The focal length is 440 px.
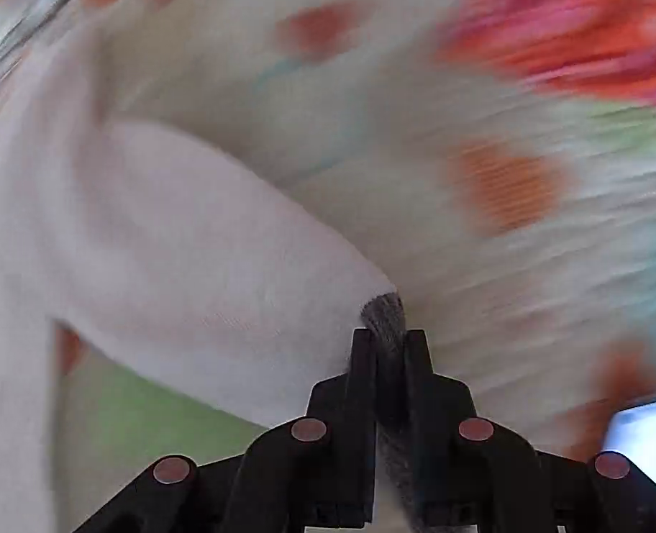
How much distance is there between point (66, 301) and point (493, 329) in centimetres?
22.6

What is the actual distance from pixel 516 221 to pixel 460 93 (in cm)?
8.8

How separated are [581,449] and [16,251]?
34.2 centimetres

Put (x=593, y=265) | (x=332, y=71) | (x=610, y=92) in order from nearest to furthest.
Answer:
(x=593, y=265) → (x=610, y=92) → (x=332, y=71)

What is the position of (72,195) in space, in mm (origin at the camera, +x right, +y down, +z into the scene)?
(-159, -39, 238)

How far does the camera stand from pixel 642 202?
0.586 feet

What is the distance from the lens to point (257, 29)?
0.287m

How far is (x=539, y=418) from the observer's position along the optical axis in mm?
160

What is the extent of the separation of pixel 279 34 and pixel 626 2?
9.32 inches

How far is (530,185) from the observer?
0.203 metres

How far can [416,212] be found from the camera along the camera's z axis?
21.5 cm

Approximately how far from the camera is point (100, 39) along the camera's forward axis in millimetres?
331

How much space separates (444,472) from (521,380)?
0.378ft

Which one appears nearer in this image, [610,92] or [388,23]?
[610,92]

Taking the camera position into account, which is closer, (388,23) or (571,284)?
(571,284)

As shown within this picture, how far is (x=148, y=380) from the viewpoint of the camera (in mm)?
212

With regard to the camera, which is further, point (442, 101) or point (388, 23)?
point (388, 23)

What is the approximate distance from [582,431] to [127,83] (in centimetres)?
36.8

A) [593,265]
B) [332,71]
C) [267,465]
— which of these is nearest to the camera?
[267,465]

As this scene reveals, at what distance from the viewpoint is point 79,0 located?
0.385 m

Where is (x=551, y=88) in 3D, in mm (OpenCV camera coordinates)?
(129, -103, 219)

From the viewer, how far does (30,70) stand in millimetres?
335

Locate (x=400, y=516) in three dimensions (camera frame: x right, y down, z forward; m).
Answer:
(0.026, 0.104, 0.160)
